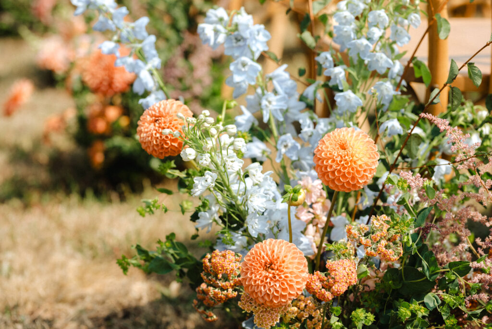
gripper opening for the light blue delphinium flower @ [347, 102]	3.5 cm
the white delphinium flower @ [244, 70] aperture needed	4.1 cm
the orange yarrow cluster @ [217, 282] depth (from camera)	67.0 cm
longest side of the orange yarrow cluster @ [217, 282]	8.6 cm
